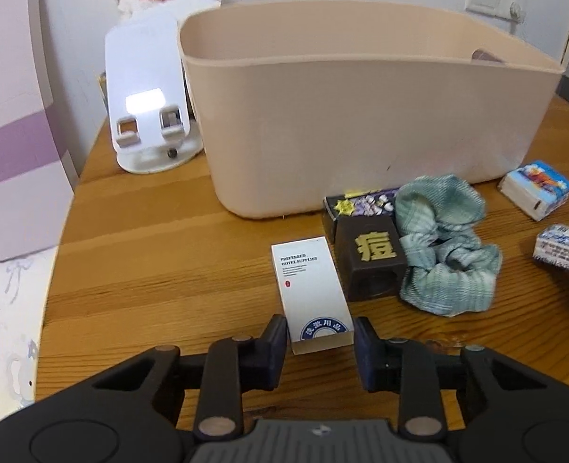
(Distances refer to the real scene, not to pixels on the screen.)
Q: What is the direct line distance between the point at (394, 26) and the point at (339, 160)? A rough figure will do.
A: I'd say 24 centimetres.
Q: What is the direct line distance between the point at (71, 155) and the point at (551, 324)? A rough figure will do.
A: I'd say 76 centimetres.
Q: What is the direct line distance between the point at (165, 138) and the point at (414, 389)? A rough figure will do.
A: I'd say 26 centimetres.
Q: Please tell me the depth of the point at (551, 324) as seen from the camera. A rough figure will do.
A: Roughly 18 centimetres.
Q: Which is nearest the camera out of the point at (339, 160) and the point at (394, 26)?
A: The point at (339, 160) is closer.
